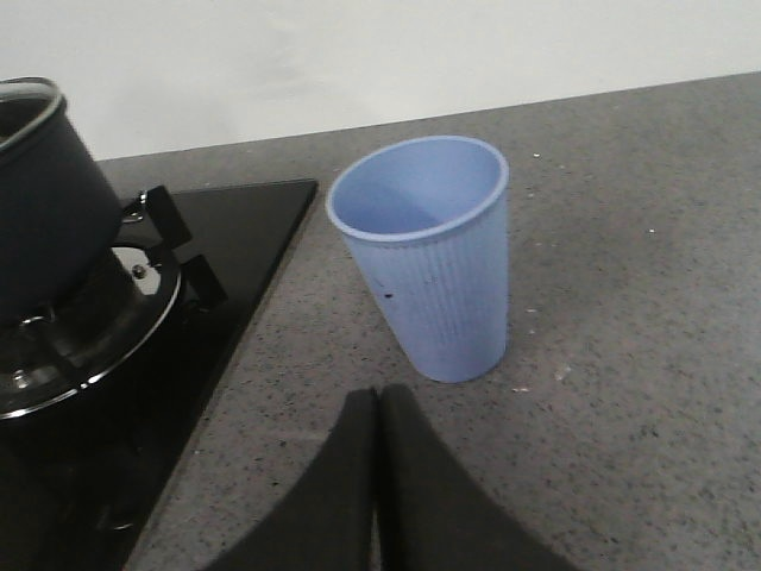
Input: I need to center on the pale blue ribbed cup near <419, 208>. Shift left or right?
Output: Right
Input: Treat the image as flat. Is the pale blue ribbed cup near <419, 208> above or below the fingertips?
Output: Above
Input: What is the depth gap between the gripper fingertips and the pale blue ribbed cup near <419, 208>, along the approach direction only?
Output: Roughly 20.0 cm
